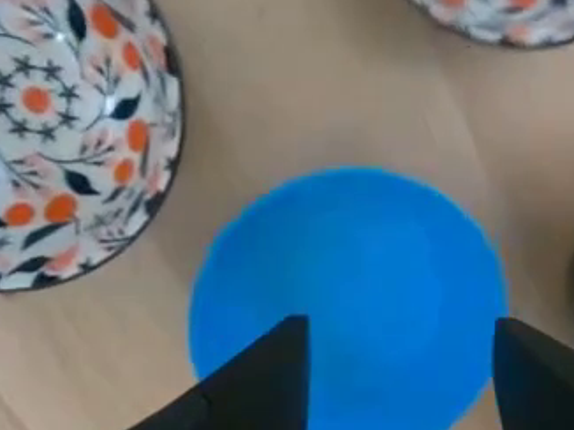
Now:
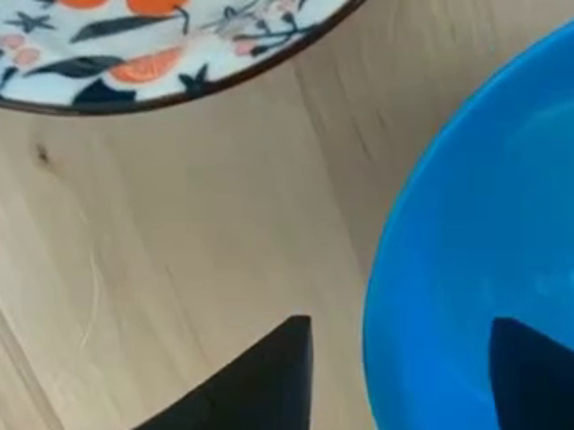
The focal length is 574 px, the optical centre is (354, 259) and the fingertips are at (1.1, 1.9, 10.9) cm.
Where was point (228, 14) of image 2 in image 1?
[97, 220]
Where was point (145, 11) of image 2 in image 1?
[55, 219]
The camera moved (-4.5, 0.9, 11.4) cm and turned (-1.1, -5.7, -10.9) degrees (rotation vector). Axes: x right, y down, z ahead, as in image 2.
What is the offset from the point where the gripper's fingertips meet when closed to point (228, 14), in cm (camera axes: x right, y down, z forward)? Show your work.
Same point in image 1: (97, 220)
Lens distortion: small
With the camera's turn undone = (97, 220) rotated by (1.1, 5.7, 10.9) degrees = (174, 170)
Shift in y = 170 - 14 = 156 px
Pixels from centre = 170 - 259 = -89 px
Depth = (focal length * move down - pixels from centre * move ahead) / shift = (574 * 0.9 - (-89) * 11.4) / 156 = (516.6 - (-1014.6)) / 156 = 1531.2 / 156 = 9.8 cm
Right of the camera = (x - centre x) * depth / focal length = (228 - 354) * 9.8 / 574 = -2.2 cm
Down from the camera = (y - centre y) * depth / focal length = (14 - 259) * 9.8 / 574 = -4.2 cm
Offset = (right, down, depth) - fingertips = (-2.2, -4.2, 9.8) - (1.1, 1.9, 10.9) = (-3.3, -6.1, -1.1) cm
Between the fingers? no
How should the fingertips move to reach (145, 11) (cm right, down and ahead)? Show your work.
Same point in image 1: (55, 219)
Lens distortion: small
With the camera's turn undone = (55, 219) rotated by (1.1, 5.7, 10.9) degrees = (137, 162)
Shift in y = 162 - 11 = 151 px
Pixels from centre = 162 - 259 = -97 px
Depth = (focal length * move down - pixels from centre * move ahead) / shift = (574 * 0.9 - (-97) * 11.4) / 151 = (516.6 - (-1105.8)) / 151 = 1622.4 / 151 = 10.7 cm
Right of the camera = (x - centre x) * depth / focal length = (145 - 354) * 10.7 / 574 = -3.9 cm
Down from the camera = (y - centre y) * depth / focal length = (11 - 259) * 10.7 / 574 = -4.6 cm
Offset = (right, down, depth) - fingertips = (-3.9, -4.6, 10.7) - (1.1, 1.9, 10.9) = (-5.0, -6.5, -0.2) cm
Between the fingers? no
